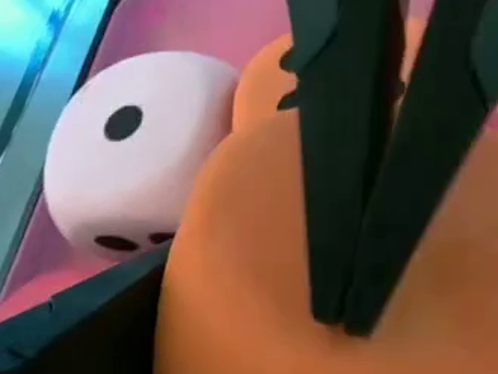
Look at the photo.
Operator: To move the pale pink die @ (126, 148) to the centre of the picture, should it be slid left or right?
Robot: right
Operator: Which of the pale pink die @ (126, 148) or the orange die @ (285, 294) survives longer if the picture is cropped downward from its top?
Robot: the orange die
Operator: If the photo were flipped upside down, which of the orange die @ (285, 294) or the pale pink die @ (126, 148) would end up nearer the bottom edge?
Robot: the pale pink die
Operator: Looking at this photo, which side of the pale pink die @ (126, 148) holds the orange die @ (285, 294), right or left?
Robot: right
